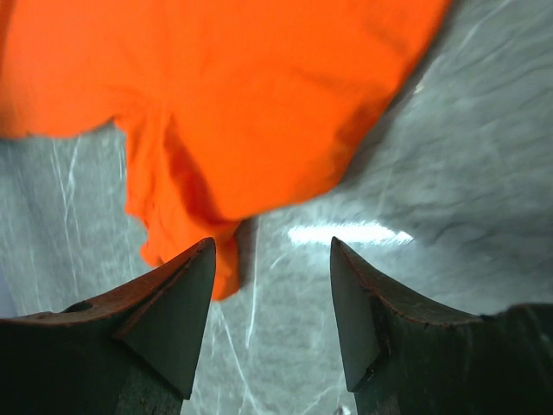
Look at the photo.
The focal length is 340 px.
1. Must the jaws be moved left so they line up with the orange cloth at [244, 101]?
yes
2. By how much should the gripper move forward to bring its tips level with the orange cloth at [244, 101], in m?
0.084 m
